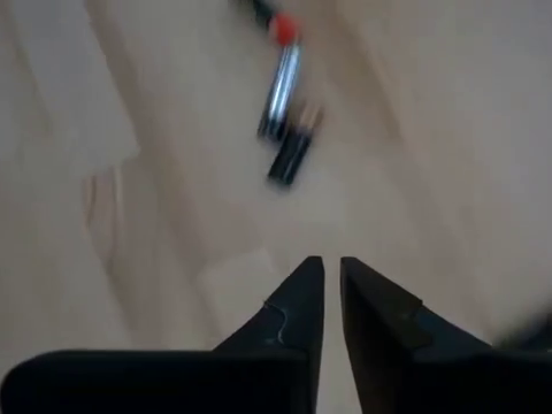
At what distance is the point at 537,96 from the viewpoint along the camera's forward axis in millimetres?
192

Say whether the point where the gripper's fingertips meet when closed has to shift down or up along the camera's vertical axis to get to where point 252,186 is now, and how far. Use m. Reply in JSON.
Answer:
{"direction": "up", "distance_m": 0.030}

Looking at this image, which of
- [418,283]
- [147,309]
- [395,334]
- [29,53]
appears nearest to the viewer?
[395,334]

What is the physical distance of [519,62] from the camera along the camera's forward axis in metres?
0.195

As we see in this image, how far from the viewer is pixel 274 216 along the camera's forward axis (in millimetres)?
208

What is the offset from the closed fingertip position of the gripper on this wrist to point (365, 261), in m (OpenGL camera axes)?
(0.032, -0.010, -0.090)

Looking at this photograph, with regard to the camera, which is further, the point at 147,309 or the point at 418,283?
the point at 147,309

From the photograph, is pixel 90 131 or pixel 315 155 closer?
pixel 315 155

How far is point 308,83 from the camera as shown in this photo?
21.2cm

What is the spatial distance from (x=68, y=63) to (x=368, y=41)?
183 mm

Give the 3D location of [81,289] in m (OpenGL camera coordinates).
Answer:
(-0.114, -0.048, -0.222)

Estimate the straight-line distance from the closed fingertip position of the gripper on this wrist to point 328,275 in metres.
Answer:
0.095

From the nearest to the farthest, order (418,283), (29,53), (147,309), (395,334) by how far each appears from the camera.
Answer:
(395,334) → (418,283) → (147,309) → (29,53)

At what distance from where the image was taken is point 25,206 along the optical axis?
232 millimetres

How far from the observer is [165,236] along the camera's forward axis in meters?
0.217

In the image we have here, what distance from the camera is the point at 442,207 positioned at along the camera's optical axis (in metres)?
0.195

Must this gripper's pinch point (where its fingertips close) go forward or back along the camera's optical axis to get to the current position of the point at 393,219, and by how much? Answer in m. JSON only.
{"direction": "forward", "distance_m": 0.090}

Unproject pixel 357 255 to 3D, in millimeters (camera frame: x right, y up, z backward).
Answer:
(44, -26, -199)

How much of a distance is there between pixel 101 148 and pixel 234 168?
0.082 meters

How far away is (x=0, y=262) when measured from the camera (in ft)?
0.759

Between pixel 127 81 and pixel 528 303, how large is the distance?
0.840ft

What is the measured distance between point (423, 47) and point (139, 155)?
17.3cm

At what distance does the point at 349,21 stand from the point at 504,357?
21.5 centimetres

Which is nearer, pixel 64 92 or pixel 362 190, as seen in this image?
pixel 362 190

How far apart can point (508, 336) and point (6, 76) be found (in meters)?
0.330

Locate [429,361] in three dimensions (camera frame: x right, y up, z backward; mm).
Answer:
(21, -22, -51)

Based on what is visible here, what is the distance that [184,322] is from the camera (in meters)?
0.211
